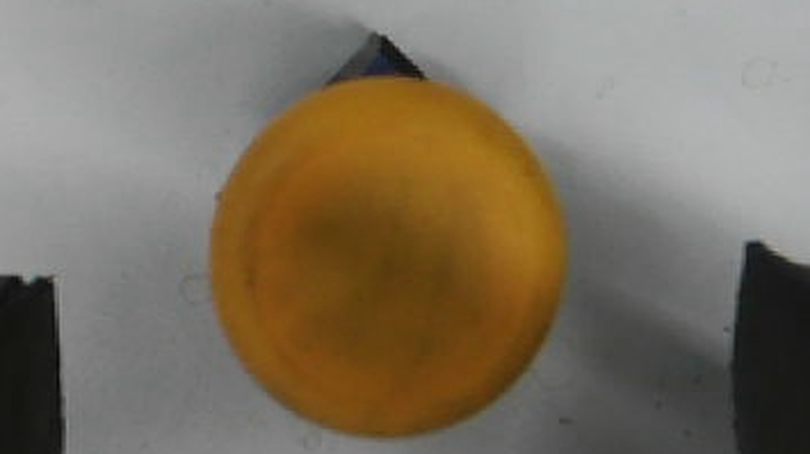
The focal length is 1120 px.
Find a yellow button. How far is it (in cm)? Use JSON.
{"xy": [391, 240], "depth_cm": 11.9}
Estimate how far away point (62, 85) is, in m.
0.189
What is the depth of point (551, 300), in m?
0.122
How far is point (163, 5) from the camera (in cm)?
19.0
